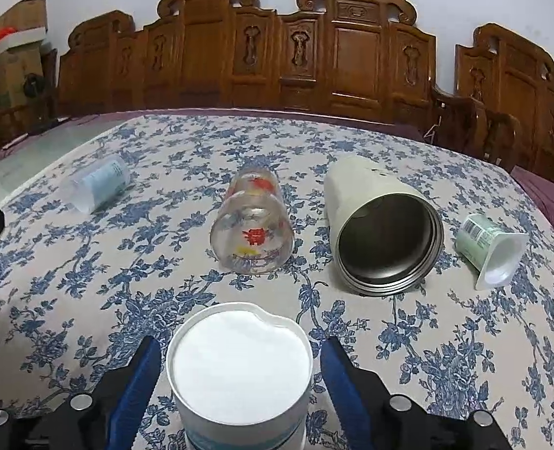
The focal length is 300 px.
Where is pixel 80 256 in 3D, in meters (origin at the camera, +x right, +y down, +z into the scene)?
(-0.200, 0.027, 0.262)

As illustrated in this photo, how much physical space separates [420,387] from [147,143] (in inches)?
22.95

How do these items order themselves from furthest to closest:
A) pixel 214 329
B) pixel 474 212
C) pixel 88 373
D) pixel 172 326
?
pixel 474 212 → pixel 172 326 → pixel 88 373 → pixel 214 329

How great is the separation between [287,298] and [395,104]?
3.989 feet

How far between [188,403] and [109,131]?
745mm

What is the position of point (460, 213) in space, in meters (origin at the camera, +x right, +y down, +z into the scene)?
(0.260, -0.024, 0.374)

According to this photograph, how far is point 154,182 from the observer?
39.8cm

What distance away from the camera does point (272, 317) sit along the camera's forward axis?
11.4 centimetres

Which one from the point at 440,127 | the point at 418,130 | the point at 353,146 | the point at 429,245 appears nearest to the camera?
the point at 429,245

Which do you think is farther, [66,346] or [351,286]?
[351,286]

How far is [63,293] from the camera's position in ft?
0.714

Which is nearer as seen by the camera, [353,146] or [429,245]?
[429,245]

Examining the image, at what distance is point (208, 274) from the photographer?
0.822 ft

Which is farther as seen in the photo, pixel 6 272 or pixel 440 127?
pixel 440 127

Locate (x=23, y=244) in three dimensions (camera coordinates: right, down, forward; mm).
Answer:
(-307, 13, 276)

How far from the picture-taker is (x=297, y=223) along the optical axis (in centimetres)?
32.3

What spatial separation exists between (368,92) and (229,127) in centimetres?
83.4

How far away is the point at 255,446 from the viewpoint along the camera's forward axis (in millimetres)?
86

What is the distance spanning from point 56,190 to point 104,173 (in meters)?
0.153

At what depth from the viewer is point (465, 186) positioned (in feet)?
1.509

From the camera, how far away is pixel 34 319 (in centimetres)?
18.9

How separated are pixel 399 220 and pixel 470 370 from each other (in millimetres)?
139

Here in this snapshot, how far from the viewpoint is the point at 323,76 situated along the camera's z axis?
3.950 ft
